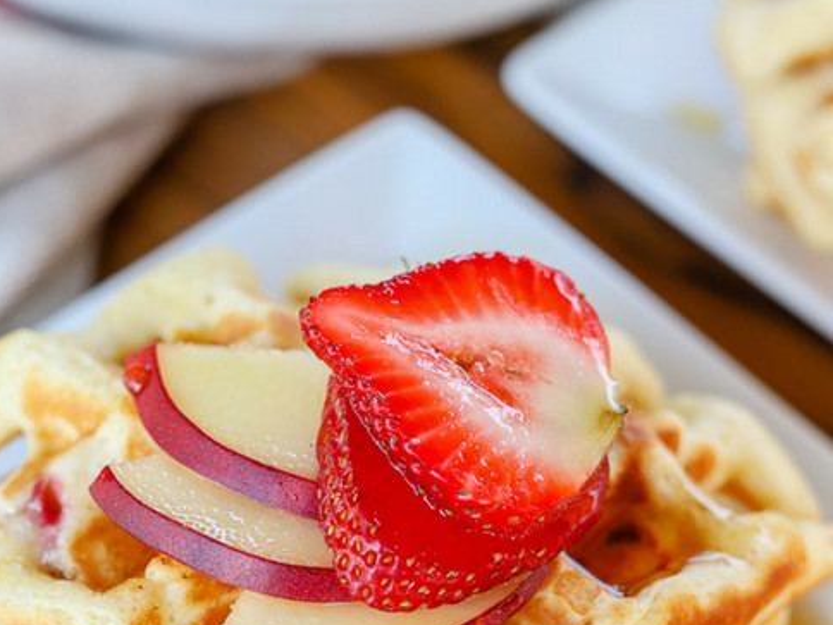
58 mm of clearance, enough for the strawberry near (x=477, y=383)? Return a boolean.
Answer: True
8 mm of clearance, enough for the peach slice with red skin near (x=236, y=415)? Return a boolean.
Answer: False
